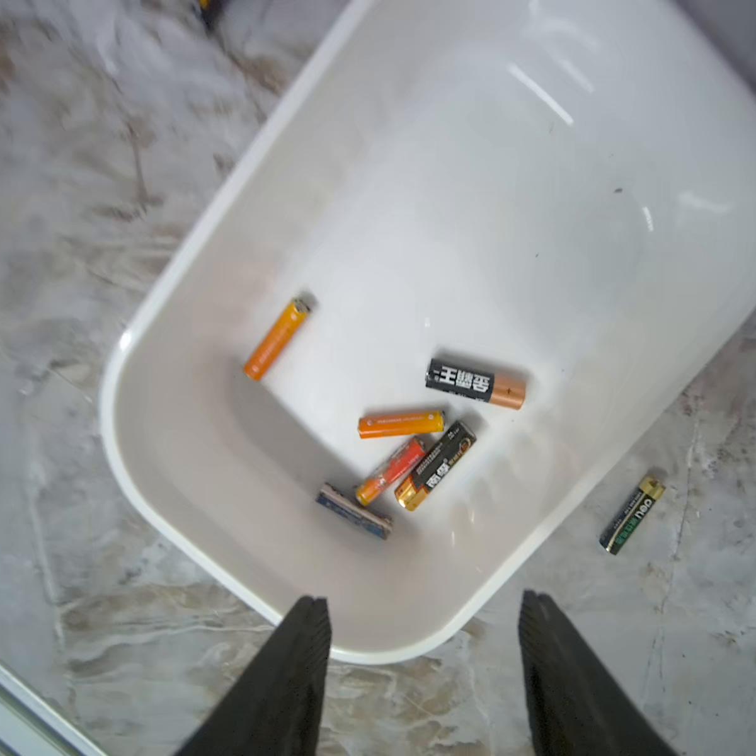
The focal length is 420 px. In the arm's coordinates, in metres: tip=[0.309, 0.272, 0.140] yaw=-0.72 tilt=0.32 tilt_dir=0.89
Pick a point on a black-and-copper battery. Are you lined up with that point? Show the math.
Black-and-copper battery: at (457, 439)
Spot straight below the gripper: (432, 446)
Offset right in the image ≈ 0.012 m
Offset up in the image ≈ 0.004 m
Image right, in the arm's axes = (cos(yaw), sin(yaw)) = (cos(-0.72), sin(-0.72)) = (0.752, -0.659)
Image up, in the arm's axes = (-sin(yaw), cos(yaw)) = (0.659, 0.752)
Move = offset right × image right + offset up × image up = 0.012 × (0.752, -0.659) + 0.004 × (0.659, 0.752) = (0.012, -0.005) m
Target = tip + move = (0.309, 0.272) + (0.012, -0.005) = (0.321, 0.267) m
Distance to move = √(0.012² + (-0.005)²) = 0.013 m
Lined up (within 0.02 m)? 0.013 < 0.02, so yes
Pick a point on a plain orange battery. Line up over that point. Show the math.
Plain orange battery: at (378, 426)
Spot straight below the gripper: (432, 446)
Offset right in the image ≈ -0.028 m
Offset up in the image ≈ 0.009 m
Image right, in the arm's axes = (cos(yaw), sin(yaw)) = (cos(-0.72), sin(-0.72)) = (0.752, -0.659)
Image up, in the arm's axes = (-sin(yaw), cos(yaw)) = (0.659, 0.752)
Move = offset right × image right + offset up × image up = -0.028 × (0.752, -0.659) + 0.009 × (0.659, 0.752) = (-0.015, 0.025) m
Target = tip + move = (0.309, 0.272) + (-0.015, 0.025) = (0.294, 0.297) m
Distance to move = √((-0.015)² + 0.025²) = 0.029 m
Lined up before the move (within 0.02 m)? 0.029 ≥ 0.02, so no
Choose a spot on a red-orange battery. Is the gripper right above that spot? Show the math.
Red-orange battery: at (407, 455)
Spot straight below the gripper: (432, 446)
Offset right in the image ≈ -0.013 m
Offset up in the image ≈ -0.005 m
Image right, in the arm's axes = (cos(yaw), sin(yaw)) = (cos(-0.72), sin(-0.72)) = (0.752, -0.659)
Image up, in the arm's axes = (-sin(yaw), cos(yaw)) = (0.659, 0.752)
Move = offset right × image right + offset up × image up = -0.013 × (0.752, -0.659) + (-0.005) × (0.659, 0.752) = (-0.013, 0.005) m
Target = tip + move = (0.309, 0.272) + (-0.013, 0.005) = (0.296, 0.277) m
Distance to move = √((-0.013)² + 0.005²) = 0.014 m
Lined up (within 0.02 m)? 0.014 < 0.02, so yes
